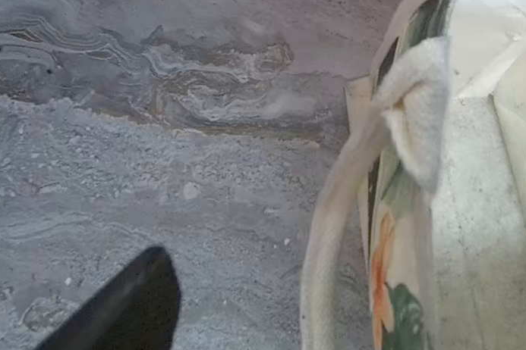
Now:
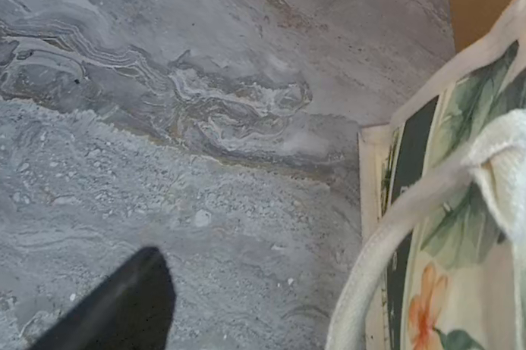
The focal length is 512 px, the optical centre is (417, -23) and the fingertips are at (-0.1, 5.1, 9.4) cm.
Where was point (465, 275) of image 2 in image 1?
[404, 225]
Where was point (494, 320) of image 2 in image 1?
[422, 272]
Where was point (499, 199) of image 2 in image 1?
[411, 142]
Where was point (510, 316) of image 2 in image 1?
[429, 267]
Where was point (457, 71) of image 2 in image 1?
[409, 8]
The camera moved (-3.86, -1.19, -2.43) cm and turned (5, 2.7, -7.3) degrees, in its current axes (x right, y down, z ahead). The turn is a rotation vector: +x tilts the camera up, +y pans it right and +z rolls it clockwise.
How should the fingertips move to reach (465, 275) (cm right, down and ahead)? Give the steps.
In image 1: (404, 225)
Lens distortion: small
Without the rotation = (404, 225) rotated by (-5, -2.7, 7.3) degrees = (343, 278)
Shift in x = 343 - 465 = -122 px
Pixels from centre = 343 - 417 = -74 px
Depth = (focal length * move right - pixels from centre * move ahead) / shift = (512 * (-3.86) - (-74) * (-2.43)) / (-122) = (-1976.32 - 179.82) / (-122) = -2156.14 / (-122) = 17.7 cm
Right of the camera: about 1.7 cm
Down from the camera: about 9.6 cm
Offset = (right, down, depth) - fingertips = (1.7, 9.6, 17.7) - (-0.1, 5.1, 9.4) = (1.8, 4.5, 8.3) cm
Between the fingers? no
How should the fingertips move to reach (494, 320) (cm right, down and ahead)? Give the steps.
In image 1: (422, 272)
Lens distortion: small
Without the rotation = (422, 272) rotated by (-5, -2.7, 7.3) degrees = (355, 332)
Shift in x = 355 - 494 = -139 px
Pixels from centre = 355 - 417 = -62 px
Depth = (focal length * move right - pixels from centre * move ahead) / shift = (512 * (-3.86) - (-62) * (-2.43)) / (-139) = (-1976.32 - 150.66) / (-139) = -2126.98 / (-139) = 15.3 cm
Right of the camera: about 2.3 cm
Down from the camera: about 9.6 cm
Offset = (right, down, depth) - fingertips = (2.3, 9.6, 15.3) - (-0.1, 5.1, 9.4) = (2.4, 4.5, 5.9) cm
Between the fingers? no
